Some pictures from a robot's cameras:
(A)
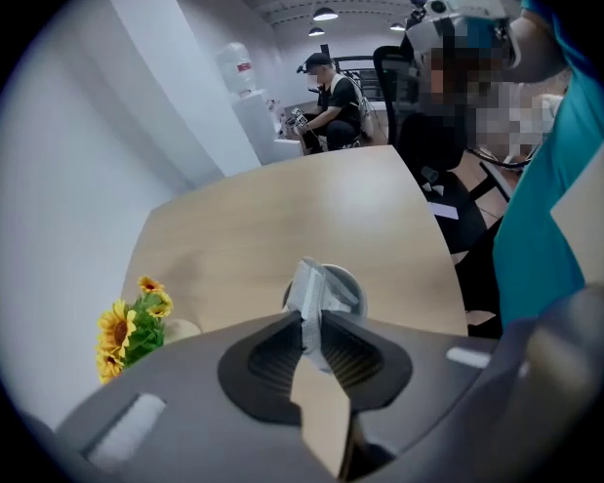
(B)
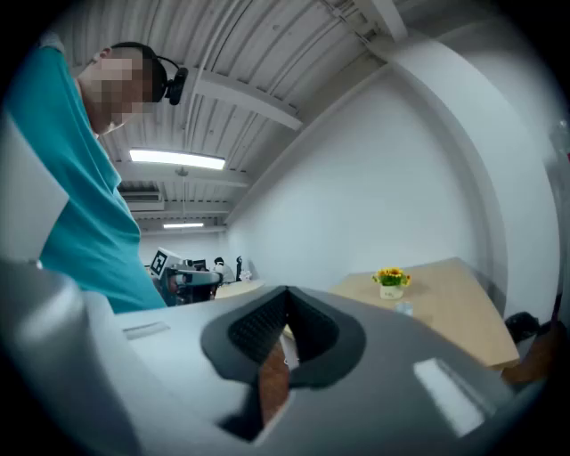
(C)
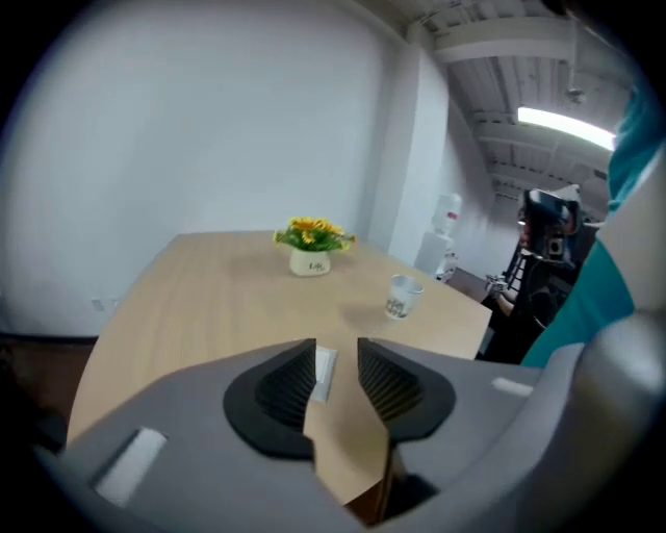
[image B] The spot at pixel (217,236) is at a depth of four hundred ninety-two centimetres.
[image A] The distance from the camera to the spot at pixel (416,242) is twenty centimetres.
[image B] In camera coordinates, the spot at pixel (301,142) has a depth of one hundred seventy-four centimetres.
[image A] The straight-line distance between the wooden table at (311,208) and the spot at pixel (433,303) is twenty-five centimetres.
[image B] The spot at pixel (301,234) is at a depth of one hundred eighty-four centimetres.
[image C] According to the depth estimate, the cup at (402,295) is thirty-one centimetres from the camera.
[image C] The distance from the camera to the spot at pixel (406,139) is eighty-eight centimetres.
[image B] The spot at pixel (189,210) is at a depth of three hundred thirty centimetres.
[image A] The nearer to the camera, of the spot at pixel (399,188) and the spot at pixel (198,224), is the spot at pixel (399,188).
